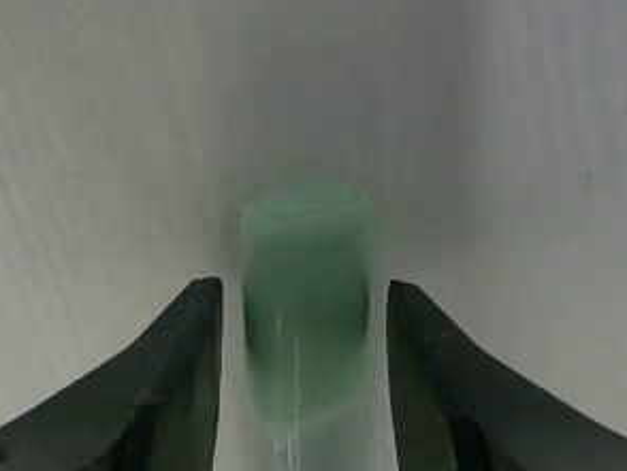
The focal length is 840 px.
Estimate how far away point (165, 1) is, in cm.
13.7
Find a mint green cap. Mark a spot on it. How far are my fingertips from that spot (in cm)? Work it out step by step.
Where the fingertips would meet: pixel (303, 301), depth ≈ 14.9 cm
Mint green cap: pixel (306, 244), depth ≈ 13.9 cm
Ahead = object depth - fingertip depth = 13.9 - 14.9 = -1.0 cm
Right of the fingertips ≈ 0.1 cm
Down from the fingertips ≈ -1.1 cm
Straight-line distance = sqrt(ahead^2 + right^2 + down^2) = sqrt((-1.0)^2 + 0.1^2 + (-1.1)^2) = 1.5 cm
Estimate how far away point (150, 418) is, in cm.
8.6
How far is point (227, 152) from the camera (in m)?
0.15
